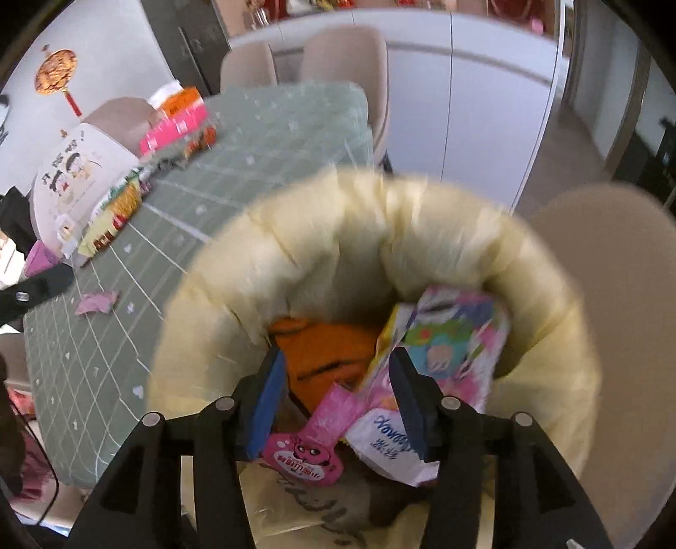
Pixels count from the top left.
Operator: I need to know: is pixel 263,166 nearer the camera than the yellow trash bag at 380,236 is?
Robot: no
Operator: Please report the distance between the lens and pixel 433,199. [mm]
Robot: about 120mm
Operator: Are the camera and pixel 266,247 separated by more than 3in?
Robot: yes
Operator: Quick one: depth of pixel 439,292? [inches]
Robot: about 5.9in
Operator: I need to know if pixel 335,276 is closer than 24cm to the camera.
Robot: yes
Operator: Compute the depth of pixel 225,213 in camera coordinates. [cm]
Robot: about 26.3cm
